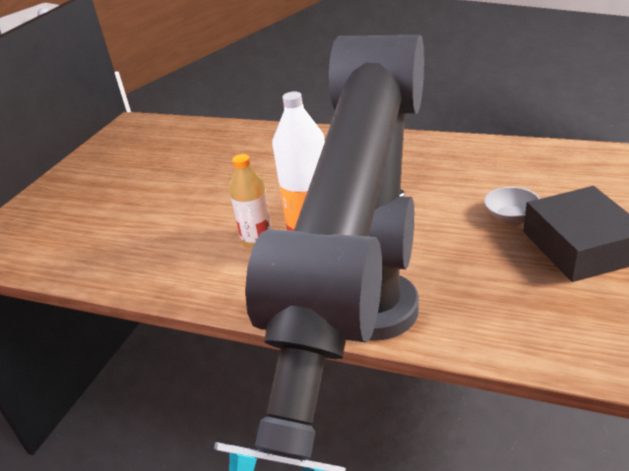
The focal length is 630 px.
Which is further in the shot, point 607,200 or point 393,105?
point 607,200

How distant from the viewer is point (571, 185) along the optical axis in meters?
1.293

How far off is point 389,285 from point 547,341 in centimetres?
25.4

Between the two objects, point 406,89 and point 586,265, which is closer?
point 406,89

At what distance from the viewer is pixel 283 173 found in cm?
108.5

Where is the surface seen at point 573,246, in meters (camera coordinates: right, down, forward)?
(0.421, 0.018, 1.028)

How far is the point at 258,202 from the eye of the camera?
3.871 feet

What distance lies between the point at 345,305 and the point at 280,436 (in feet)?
0.452

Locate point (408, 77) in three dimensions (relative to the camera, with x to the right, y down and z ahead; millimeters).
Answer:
(126, -213, 856)

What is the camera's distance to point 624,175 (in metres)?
1.301

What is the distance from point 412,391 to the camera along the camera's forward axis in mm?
1698

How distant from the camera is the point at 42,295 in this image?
1.197 meters

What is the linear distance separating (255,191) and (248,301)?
558mm

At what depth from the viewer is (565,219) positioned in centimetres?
108.8

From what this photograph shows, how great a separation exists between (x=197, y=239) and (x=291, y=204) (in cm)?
26.8

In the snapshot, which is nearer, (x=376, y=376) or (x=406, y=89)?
(x=406, y=89)

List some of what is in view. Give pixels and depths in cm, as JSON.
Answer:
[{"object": "bowl", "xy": [509, 203], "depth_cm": 125.2}, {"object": "bottle", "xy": [248, 202], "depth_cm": 117.2}, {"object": "box", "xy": [586, 233], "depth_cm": 105.1}]

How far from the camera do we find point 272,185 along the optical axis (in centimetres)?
142.3
